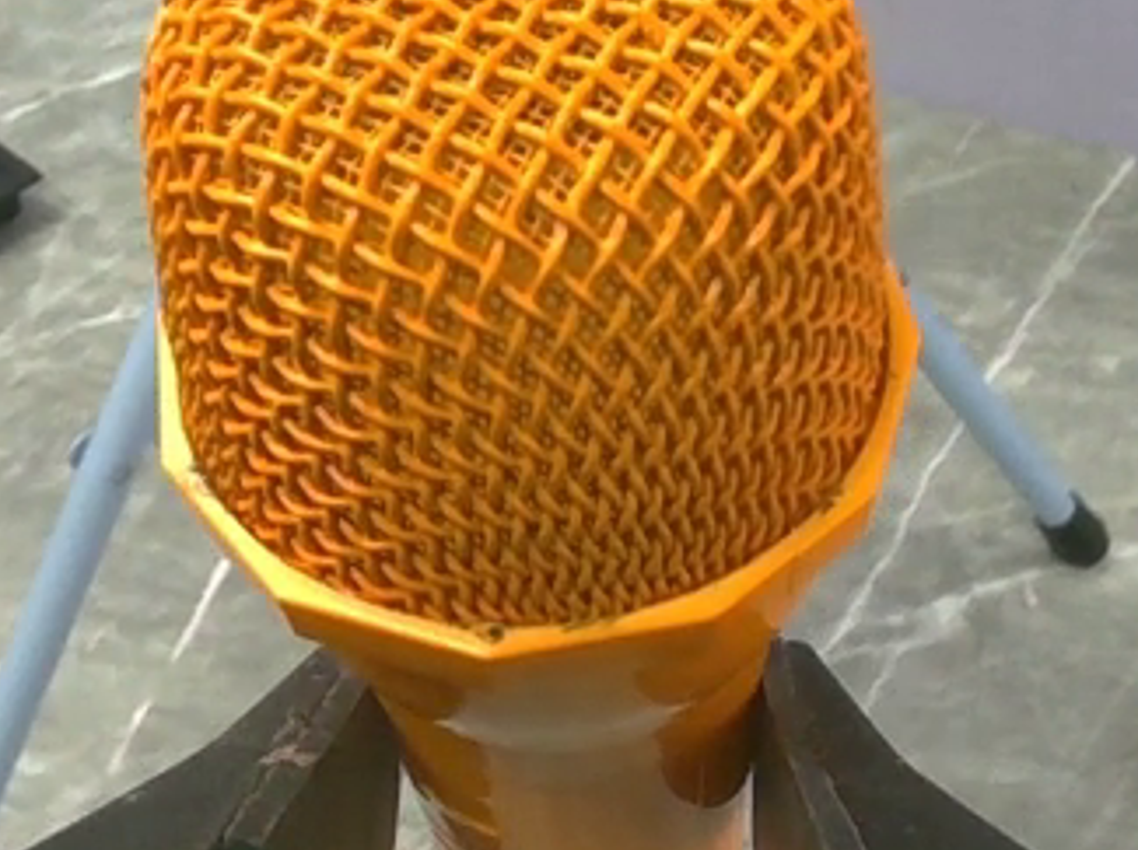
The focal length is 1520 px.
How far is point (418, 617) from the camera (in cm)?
9.6
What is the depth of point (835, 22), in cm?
9.1
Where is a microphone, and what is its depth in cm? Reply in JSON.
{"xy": [533, 316], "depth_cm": 8.4}
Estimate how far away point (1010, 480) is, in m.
0.497
